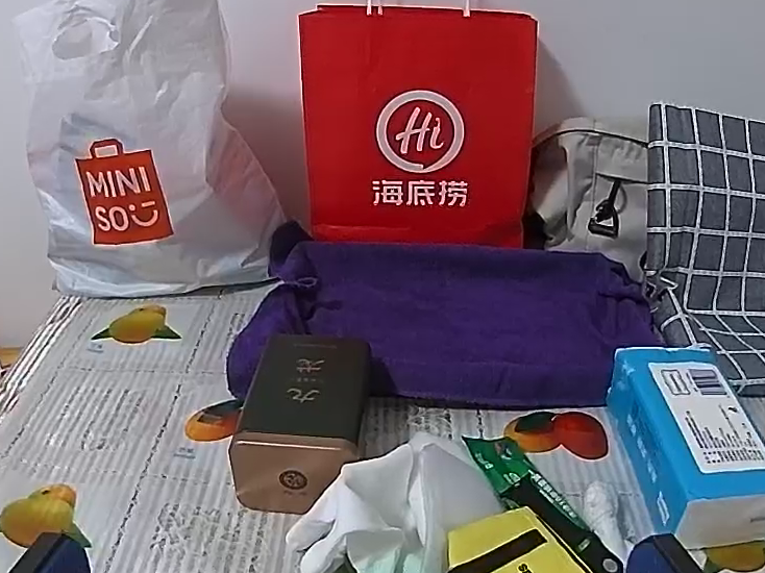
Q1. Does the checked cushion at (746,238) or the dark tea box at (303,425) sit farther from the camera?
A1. checked cushion

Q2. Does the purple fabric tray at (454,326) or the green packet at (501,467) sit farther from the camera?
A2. purple fabric tray

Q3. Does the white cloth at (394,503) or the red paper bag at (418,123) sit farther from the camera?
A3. red paper bag

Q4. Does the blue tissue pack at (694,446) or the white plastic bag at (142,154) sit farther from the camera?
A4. white plastic bag

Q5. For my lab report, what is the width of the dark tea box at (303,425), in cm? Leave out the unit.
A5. 7.8

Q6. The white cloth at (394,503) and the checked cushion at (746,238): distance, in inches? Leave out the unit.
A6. 19.3

